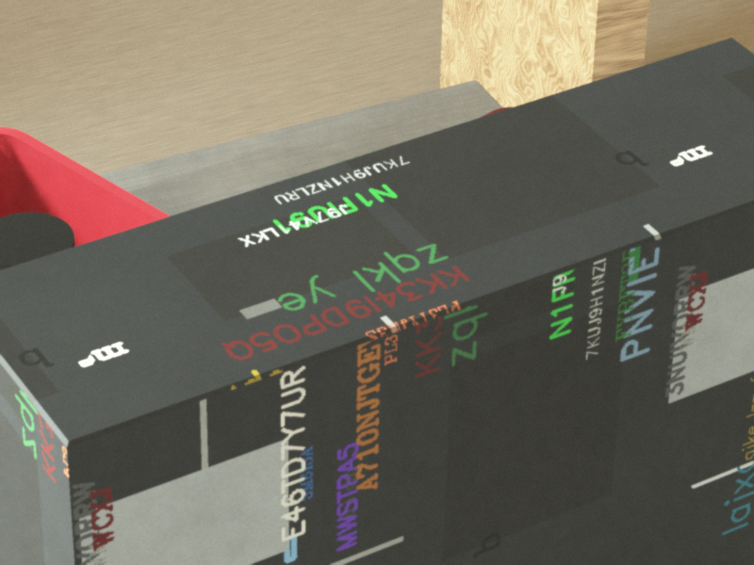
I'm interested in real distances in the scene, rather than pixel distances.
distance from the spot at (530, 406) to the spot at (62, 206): 50 cm
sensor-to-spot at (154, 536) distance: 53 cm
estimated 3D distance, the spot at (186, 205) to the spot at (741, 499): 51 cm
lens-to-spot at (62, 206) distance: 105 cm
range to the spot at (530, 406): 57 cm
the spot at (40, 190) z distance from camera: 105 cm
